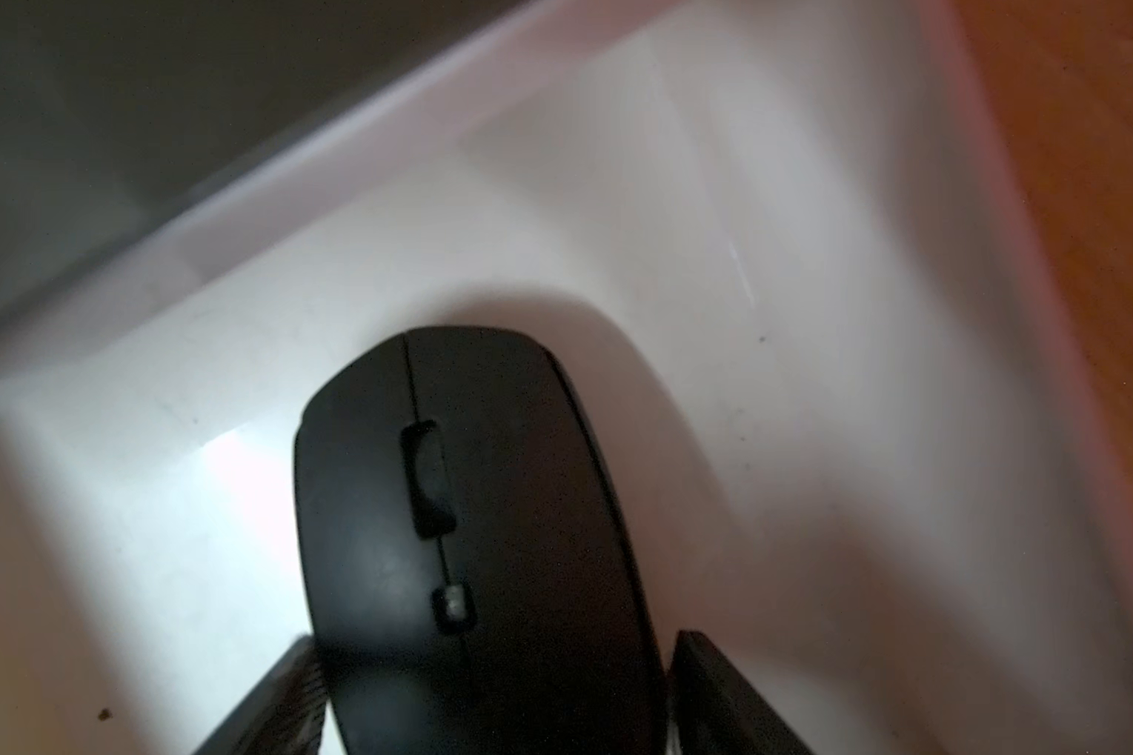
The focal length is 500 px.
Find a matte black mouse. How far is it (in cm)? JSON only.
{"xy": [460, 561], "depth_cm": 8.1}
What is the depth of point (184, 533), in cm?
11.2
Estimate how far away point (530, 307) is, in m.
0.101
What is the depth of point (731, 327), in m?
0.098
